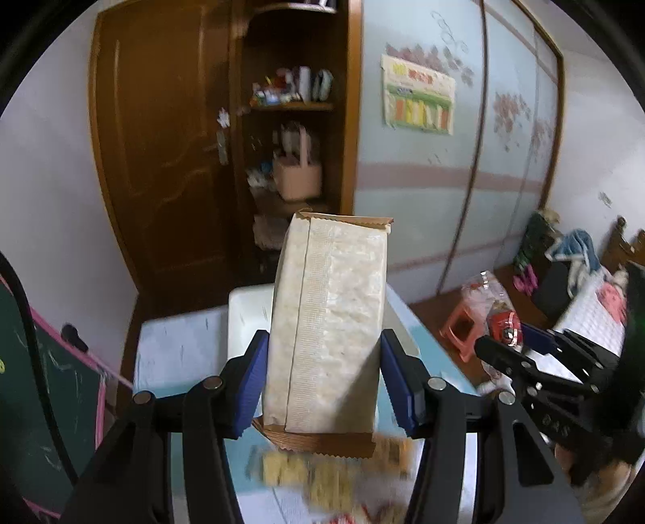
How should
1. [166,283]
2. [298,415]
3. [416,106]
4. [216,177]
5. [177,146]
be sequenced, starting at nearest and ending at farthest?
[298,415]
[416,106]
[177,146]
[216,177]
[166,283]

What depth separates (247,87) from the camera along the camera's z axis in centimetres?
100.7

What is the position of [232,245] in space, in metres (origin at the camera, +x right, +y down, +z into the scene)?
(-0.581, -0.186, 1.564)

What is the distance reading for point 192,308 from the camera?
1.447 meters

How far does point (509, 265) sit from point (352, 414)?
8.663 ft

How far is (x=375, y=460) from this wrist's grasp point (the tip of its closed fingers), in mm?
265

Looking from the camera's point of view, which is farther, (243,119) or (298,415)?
(243,119)

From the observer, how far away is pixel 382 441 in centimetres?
29.7

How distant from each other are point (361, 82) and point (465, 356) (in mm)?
1409

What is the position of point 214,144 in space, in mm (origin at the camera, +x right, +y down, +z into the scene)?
(-591, -718, 1152)

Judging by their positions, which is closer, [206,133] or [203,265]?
[206,133]

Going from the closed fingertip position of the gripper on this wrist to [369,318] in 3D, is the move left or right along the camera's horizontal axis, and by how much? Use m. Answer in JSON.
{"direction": "right", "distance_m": 0.023}

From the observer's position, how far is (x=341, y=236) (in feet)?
0.414

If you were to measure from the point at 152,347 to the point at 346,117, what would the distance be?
0.886 m

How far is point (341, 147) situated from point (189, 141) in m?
0.891

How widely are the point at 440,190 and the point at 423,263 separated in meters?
0.441

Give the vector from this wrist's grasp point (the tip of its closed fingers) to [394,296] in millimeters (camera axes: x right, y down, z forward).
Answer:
(191, 24, 494)

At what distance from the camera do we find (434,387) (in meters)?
0.071

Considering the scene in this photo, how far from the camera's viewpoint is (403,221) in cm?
111.2

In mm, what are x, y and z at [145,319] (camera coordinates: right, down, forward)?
(-1144, 303, 1305)

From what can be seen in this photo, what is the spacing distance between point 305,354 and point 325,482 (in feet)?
0.963

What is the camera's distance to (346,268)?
121 mm

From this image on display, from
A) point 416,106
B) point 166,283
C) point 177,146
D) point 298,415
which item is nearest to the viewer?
point 298,415

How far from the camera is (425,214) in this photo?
113.8 centimetres

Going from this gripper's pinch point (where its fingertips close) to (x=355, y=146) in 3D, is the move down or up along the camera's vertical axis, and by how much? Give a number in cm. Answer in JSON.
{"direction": "up", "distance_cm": 48.5}

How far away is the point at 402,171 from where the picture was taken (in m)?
0.948

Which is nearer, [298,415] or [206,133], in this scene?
[298,415]
